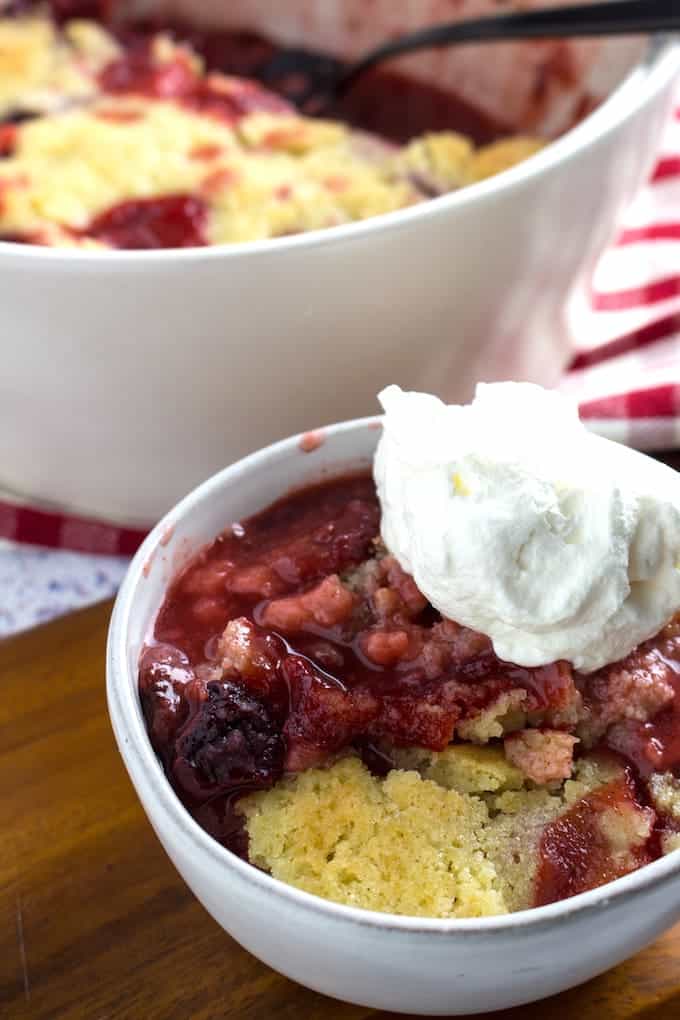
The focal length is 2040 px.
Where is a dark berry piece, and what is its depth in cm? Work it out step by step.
Position in the image: (228, 744)
Endpoints: (193, 796), (259, 698)
Apparent span = √((259 - 193)² + (796 - 698)²) = 118 px
Real span ≈ 2.2 cm
Depth = focal length × real span / apparent span = 2040 × 2.2 / 118 = 38.0 cm
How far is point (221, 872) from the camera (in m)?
0.357
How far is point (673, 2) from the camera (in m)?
0.520
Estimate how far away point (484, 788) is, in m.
0.383
